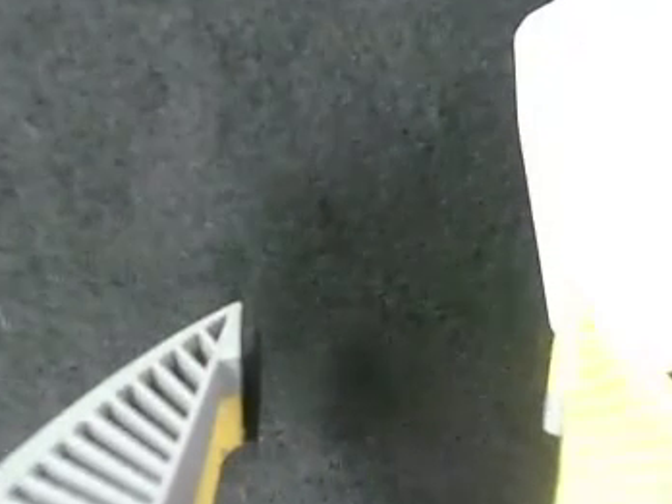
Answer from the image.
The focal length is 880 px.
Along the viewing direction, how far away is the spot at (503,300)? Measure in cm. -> 17.1 cm.
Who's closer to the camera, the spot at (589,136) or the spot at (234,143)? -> The spot at (589,136).
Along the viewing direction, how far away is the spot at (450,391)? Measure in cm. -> 17.1 cm.
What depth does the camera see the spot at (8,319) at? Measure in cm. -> 16.7 cm.
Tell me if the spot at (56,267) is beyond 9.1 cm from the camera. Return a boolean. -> True
